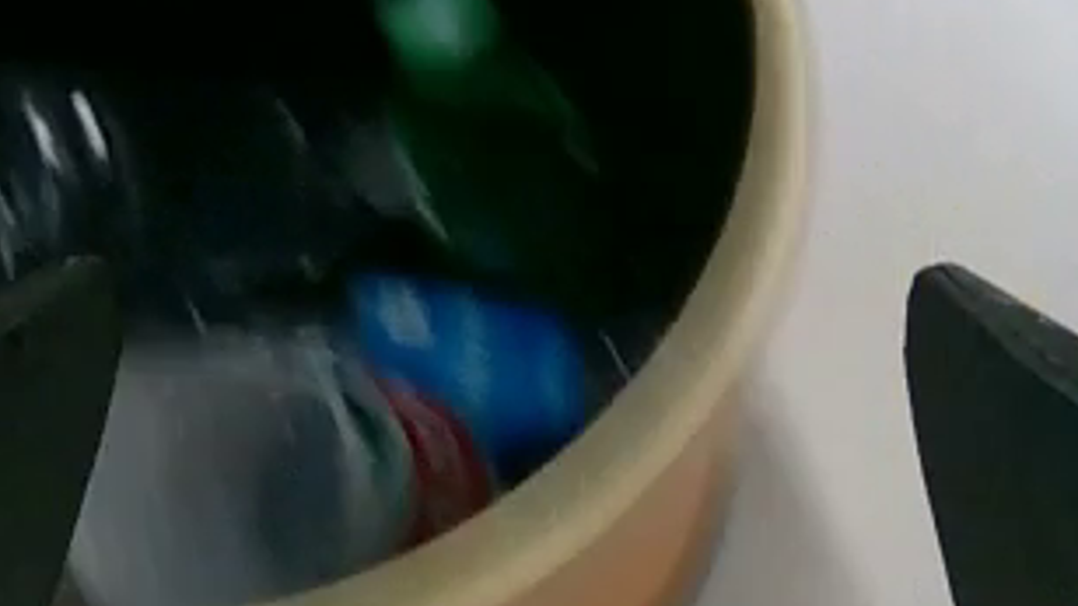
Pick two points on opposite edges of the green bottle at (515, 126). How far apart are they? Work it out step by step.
True size ≈ 5.1 cm
Endpoints: (405, 160), (576, 109)
Size in the image = √((576 − 405)² + (160 − 109)²) = 178 px
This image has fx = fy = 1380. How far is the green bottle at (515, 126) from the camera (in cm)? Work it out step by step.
Depth = focal length × true size ÷ size in the image = 1380 × 5.1 ÷ 178 = 39.5 cm
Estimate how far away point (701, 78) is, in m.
0.310
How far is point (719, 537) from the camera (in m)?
0.472
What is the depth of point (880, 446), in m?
0.484
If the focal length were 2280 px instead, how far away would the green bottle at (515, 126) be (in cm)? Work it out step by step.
Depth = focal length × true size ÷ size in the image = 2280 × 5.1 ÷ 178 = 65.3 cm
